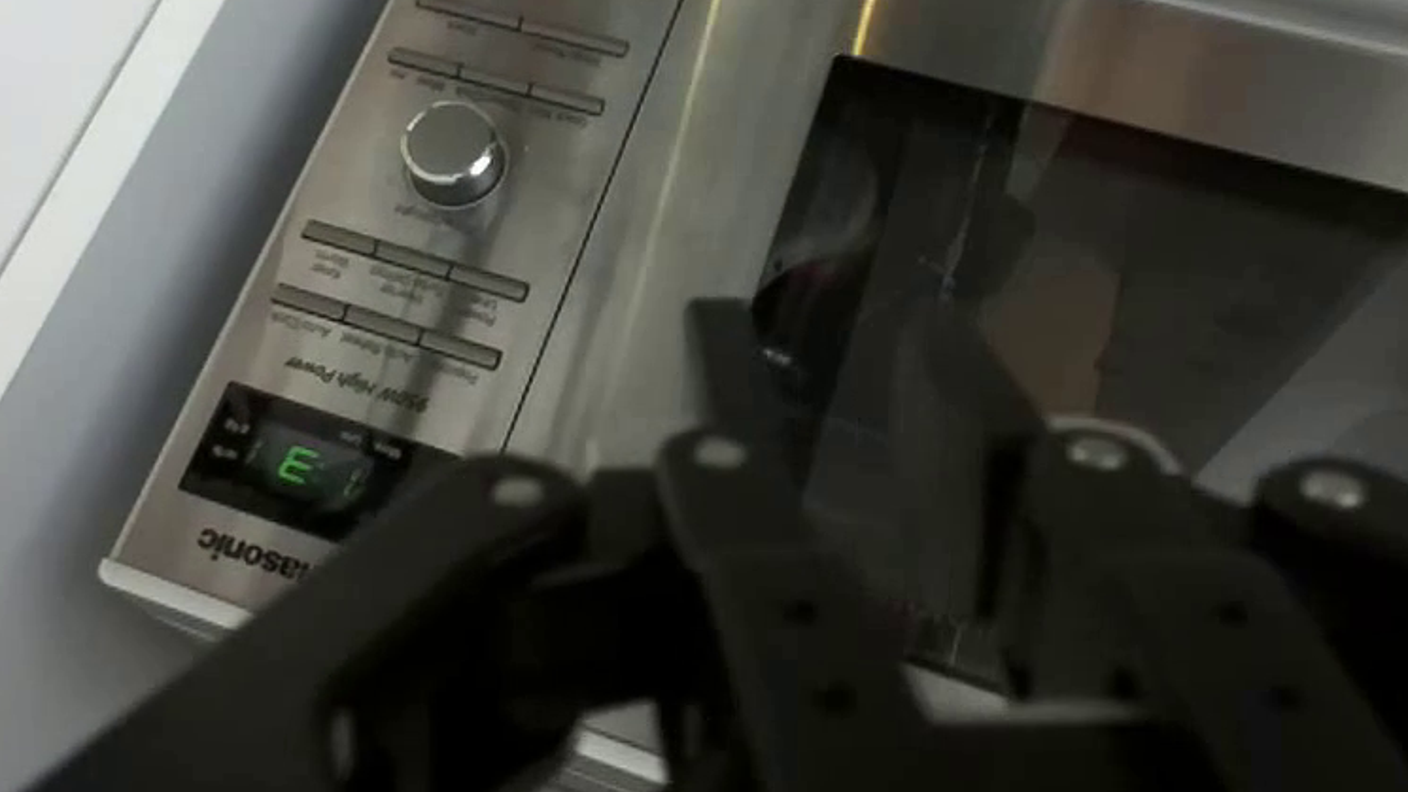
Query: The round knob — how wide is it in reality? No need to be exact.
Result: Approx. 1 in.
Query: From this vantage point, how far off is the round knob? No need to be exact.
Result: Approx. 15 in.
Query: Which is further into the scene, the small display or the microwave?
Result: The microwave.
